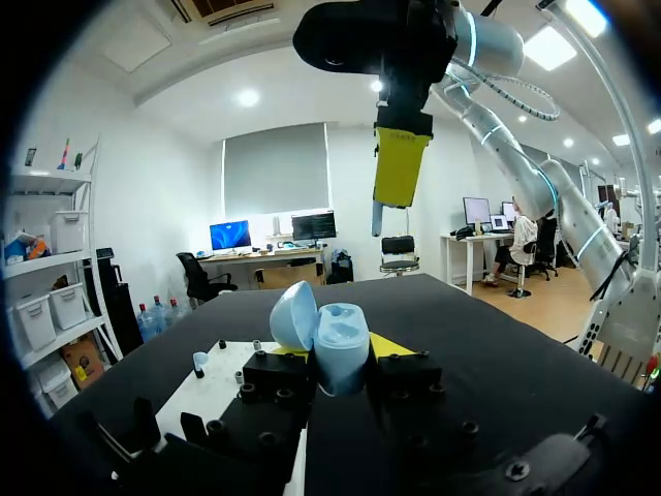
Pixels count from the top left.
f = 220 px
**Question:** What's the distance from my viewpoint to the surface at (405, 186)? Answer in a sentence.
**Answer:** From the viewpoint of this photo, the surface at (405, 186) is 3.9 inches away.

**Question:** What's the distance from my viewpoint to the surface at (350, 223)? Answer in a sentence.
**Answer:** From the viewpoint of this photo, the surface at (350, 223) is 109.8 inches away.

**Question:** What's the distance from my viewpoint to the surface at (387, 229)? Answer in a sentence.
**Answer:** From the viewpoint of this photo, the surface at (387, 229) is 108.1 inches away.

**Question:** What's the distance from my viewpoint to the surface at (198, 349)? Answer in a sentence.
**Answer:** From the viewpoint of this photo, the surface at (198, 349) is 10.7 inches away.

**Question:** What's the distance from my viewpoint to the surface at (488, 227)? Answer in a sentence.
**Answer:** From the viewpoint of this photo, the surface at (488, 227) is 94.4 inches away.

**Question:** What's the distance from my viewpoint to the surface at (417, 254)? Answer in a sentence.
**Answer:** From the viewpoint of this photo, the surface at (417, 254) is 107.0 inches away.

